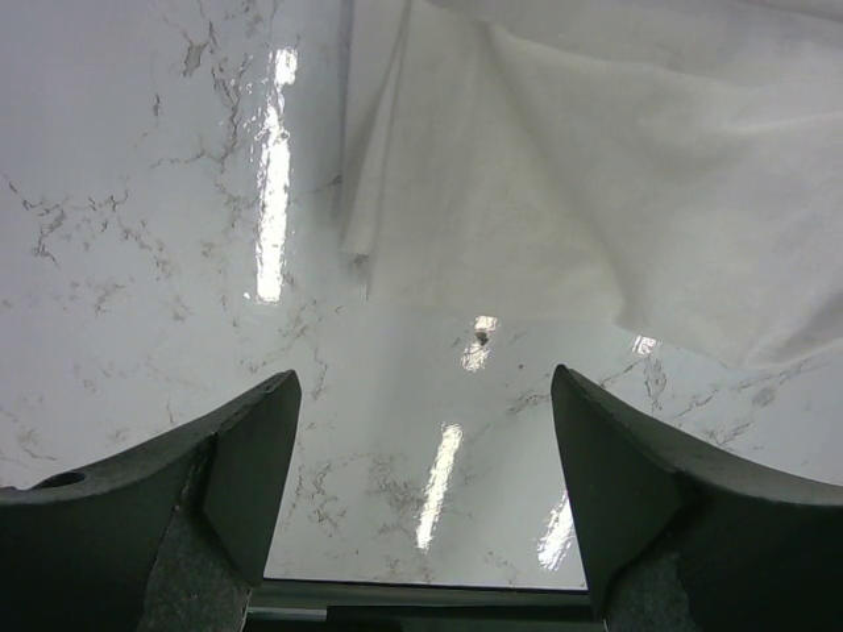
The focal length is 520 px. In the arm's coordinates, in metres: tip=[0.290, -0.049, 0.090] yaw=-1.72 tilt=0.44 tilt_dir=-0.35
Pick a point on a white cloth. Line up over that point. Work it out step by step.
White cloth: at (625, 163)
Where the gripper would land: (407, 280)
Gap right in the image: about 0.089 m
Gap up in the image: about 0.048 m
Image right, in the arm's axes = (cos(yaw), sin(yaw)) = (cos(-1.72), sin(-1.72)) = (-0.149, -0.989)
Image up, in the arm's axes = (-sin(yaw), cos(yaw)) = (0.989, -0.149)
Move = gap right * image right + gap up * image up = 0.089 * (-0.149, -0.989) + 0.048 * (0.989, -0.149) = (0.034, -0.095) m
New position = tip + move = (0.290, -0.049) + (0.034, -0.095) = (0.324, -0.144) m
Distance to move = sqrt(0.034^2 + (-0.095)^2) = 0.101 m
Lined up to begin with (within 0.02 m)? 0.101 >= 0.02, so no
